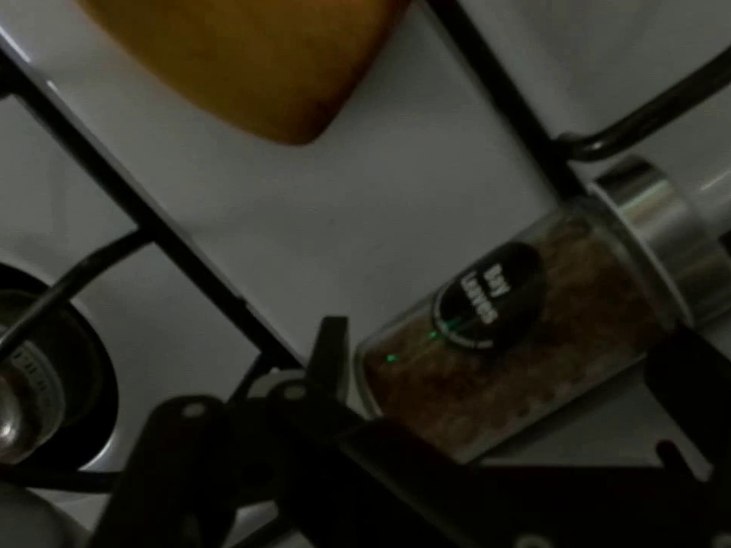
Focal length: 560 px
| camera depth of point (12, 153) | 19.4cm |
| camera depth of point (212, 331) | 21.2cm |
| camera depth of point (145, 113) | 16.4cm |
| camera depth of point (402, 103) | 15.6cm |
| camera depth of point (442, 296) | 14.6cm |
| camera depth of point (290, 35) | 14.1cm |
